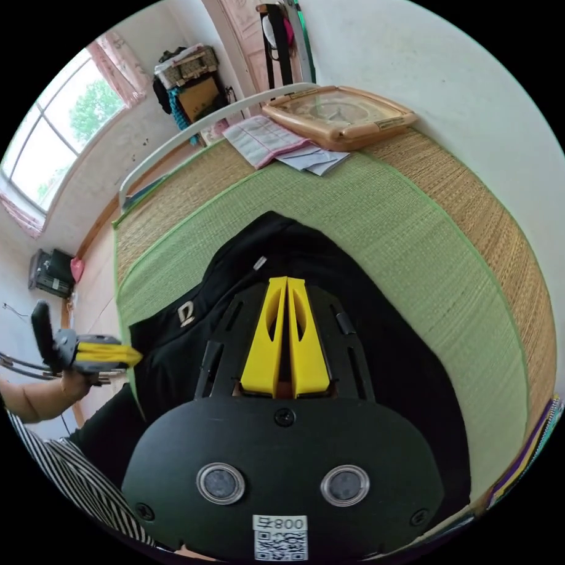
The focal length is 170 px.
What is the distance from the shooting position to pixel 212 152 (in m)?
0.566

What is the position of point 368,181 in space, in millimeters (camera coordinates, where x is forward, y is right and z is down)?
(360, 215, -255)

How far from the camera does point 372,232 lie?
32.2 centimetres

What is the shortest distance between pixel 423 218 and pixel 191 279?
559 millimetres

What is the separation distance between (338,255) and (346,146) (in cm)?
35.8

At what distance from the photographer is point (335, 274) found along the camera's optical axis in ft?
0.934

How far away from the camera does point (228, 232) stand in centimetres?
39.9

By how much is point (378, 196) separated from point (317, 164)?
0.620 feet

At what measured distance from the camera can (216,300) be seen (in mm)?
317

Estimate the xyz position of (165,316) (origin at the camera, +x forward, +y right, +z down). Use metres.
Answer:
(0.326, -0.257, 0.073)

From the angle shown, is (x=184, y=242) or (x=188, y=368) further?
(x=184, y=242)

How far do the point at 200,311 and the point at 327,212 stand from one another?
13.29 inches

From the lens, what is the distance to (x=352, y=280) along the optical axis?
0.914 ft

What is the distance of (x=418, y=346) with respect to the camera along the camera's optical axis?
22.5 cm

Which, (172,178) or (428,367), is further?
(172,178)

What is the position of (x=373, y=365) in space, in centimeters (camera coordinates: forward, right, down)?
(22.9, 14.1, 13.0)

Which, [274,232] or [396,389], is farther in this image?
[274,232]

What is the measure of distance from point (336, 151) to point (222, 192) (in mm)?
356

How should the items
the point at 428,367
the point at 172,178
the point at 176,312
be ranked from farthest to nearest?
the point at 172,178 > the point at 176,312 > the point at 428,367

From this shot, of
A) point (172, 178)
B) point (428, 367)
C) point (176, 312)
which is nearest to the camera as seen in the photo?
point (428, 367)

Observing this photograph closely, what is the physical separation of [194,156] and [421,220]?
0.865 metres

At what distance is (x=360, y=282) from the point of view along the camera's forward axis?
277mm

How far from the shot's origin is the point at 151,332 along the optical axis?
1.039 feet
